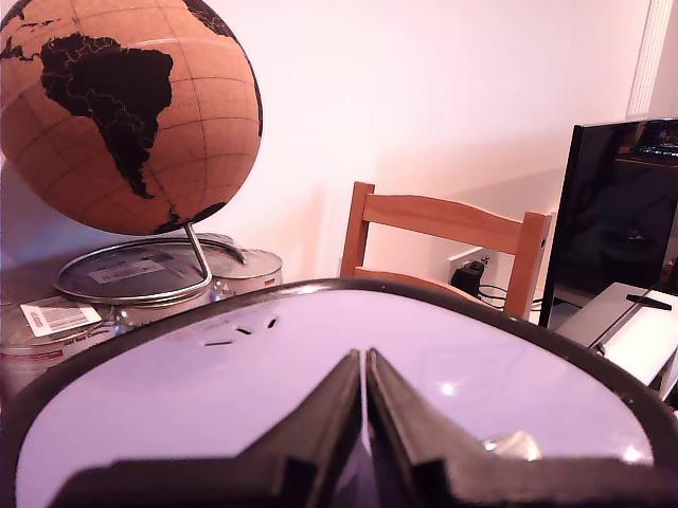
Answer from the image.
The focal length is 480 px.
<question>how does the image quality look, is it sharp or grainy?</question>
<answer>it's a bit soft and washed out, with a pinkish tint.</answer>
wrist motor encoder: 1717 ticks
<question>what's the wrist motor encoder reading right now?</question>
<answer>the wrist motor encoder reads 1717 ticks.</answer>
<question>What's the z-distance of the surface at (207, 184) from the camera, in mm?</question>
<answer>~443 mm</answer>
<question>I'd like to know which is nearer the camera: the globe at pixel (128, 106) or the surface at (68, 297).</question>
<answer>The globe at pixel (128, 106)</answer>
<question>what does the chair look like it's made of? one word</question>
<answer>wood</answer>
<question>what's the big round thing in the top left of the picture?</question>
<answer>a brown and black globe</answer>
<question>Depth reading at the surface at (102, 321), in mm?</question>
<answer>~420 mm</answer>
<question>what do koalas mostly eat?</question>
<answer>eucalyptus leaves</answer>
